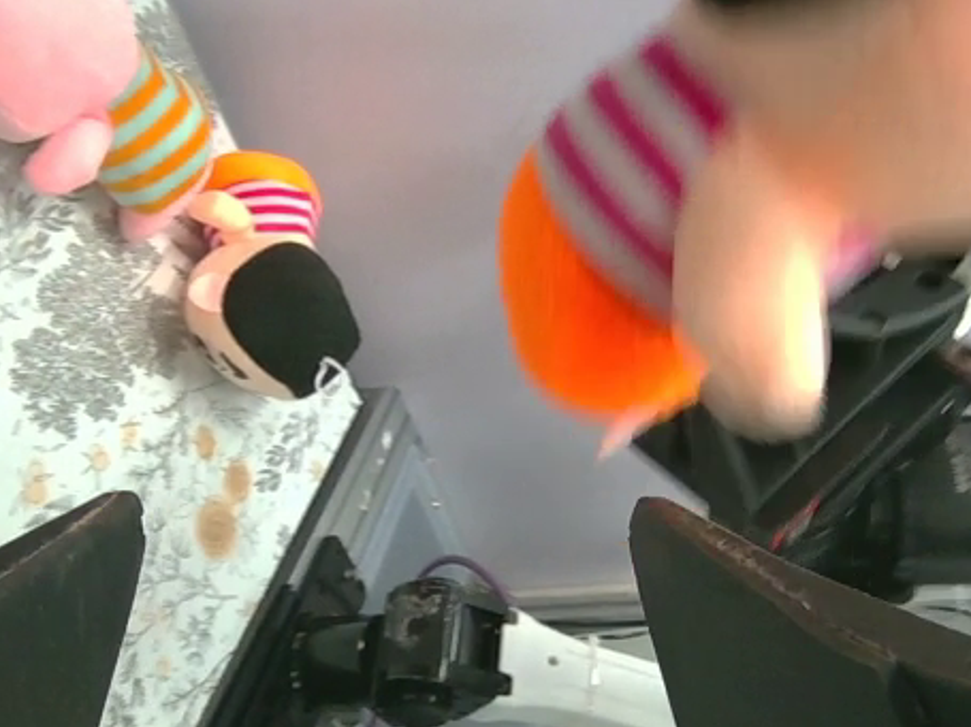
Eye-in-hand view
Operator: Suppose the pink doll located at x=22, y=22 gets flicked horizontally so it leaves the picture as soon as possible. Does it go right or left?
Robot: left
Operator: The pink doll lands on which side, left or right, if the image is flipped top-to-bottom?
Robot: left
